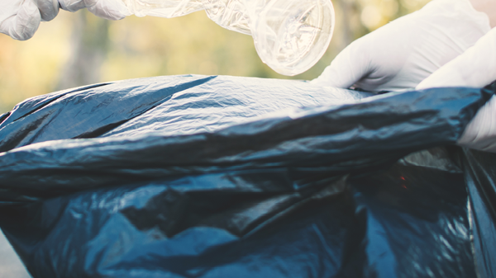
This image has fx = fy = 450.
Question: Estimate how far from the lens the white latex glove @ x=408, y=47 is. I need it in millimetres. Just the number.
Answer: 362

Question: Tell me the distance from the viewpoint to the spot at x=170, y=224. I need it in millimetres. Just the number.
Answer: 234

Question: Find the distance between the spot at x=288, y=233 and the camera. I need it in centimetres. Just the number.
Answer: 23.9

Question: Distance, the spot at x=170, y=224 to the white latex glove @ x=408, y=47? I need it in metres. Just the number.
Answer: 0.249

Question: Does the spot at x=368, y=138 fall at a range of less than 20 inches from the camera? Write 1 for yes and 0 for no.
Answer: 1

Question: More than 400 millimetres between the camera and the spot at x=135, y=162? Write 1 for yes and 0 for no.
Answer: 0

